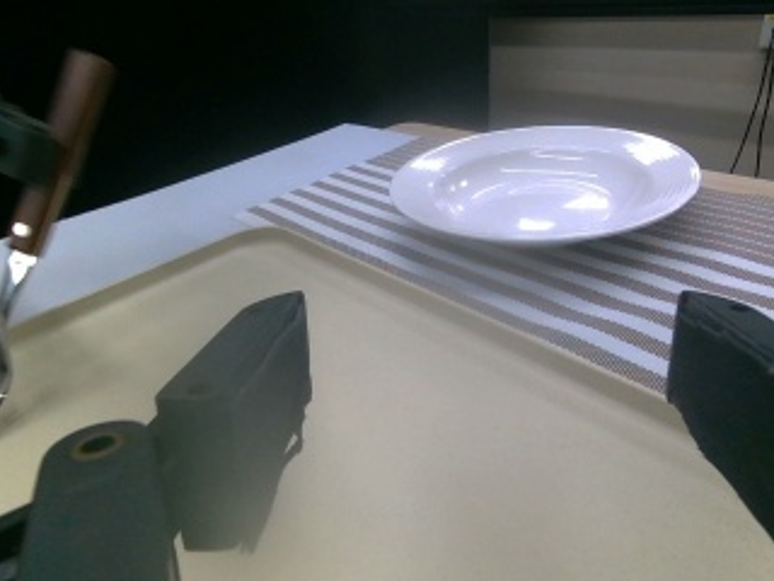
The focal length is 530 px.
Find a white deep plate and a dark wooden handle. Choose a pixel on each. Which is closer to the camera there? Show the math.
White deep plate: pixel (526, 187), depth ≈ 42.0 cm
Dark wooden handle: pixel (88, 73), depth ≈ 24.0 cm
Comparison: 24.0 < 42.0
Closer to the camera: dark wooden handle
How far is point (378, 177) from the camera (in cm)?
48.9
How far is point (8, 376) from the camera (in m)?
0.255
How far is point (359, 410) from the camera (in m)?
0.235
